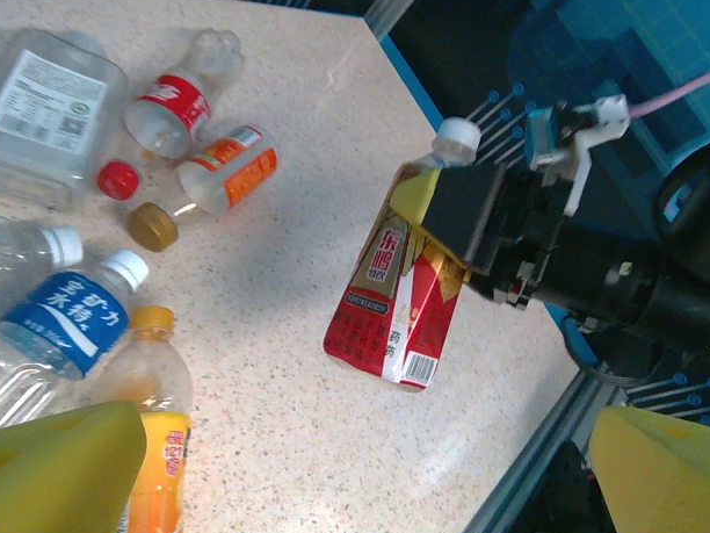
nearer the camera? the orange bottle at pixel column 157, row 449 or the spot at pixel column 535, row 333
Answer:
The orange bottle at pixel column 157, row 449
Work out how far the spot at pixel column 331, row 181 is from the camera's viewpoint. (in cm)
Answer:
Approx. 56 centimeters
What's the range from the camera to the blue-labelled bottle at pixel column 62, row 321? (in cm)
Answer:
Approx. 28 centimeters
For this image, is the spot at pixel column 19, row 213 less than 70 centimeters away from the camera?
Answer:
Yes
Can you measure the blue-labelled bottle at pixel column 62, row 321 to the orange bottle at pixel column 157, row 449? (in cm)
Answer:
Approx. 10 centimeters
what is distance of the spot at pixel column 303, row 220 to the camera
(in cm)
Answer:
Approx. 51 centimeters
